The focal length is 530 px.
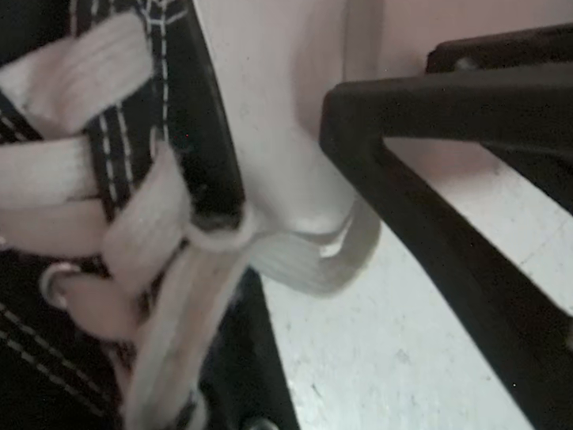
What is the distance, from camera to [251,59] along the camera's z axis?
130 mm

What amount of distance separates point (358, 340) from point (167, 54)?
0.093 metres

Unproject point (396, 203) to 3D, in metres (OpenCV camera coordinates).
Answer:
(0.022, -0.003, 0.120)

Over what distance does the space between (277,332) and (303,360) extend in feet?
0.034

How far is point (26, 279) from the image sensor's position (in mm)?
88

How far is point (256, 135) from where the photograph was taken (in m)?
0.133

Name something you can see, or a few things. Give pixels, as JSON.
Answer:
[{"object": "lace strand", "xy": [172, 389]}]

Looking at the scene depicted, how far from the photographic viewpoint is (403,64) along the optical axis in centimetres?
15.6

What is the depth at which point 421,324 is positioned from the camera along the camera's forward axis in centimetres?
16.6

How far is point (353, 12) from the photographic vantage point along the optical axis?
14.5 cm

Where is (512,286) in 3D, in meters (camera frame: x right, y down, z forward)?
(0.041, 0.011, 0.116)

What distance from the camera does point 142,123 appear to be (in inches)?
3.43

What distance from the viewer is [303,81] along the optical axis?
139mm
